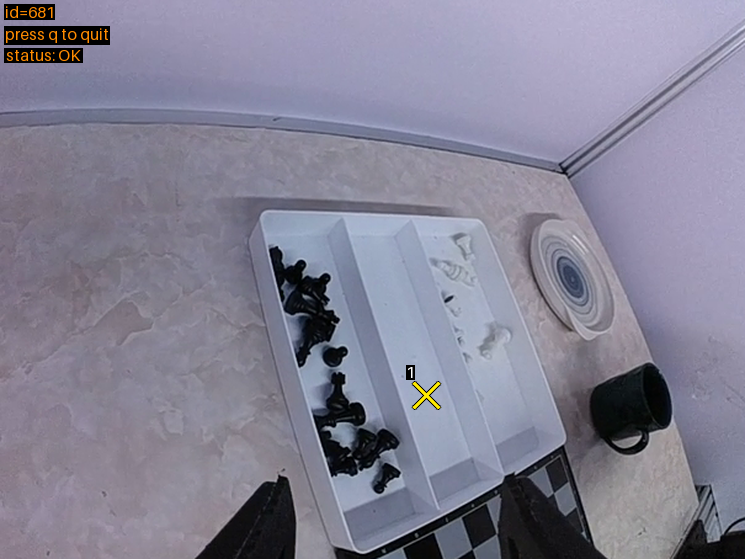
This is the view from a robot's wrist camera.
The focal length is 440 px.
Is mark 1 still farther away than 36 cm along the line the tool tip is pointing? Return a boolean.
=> False
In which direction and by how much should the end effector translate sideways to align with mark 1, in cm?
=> Right 3.3 cm.
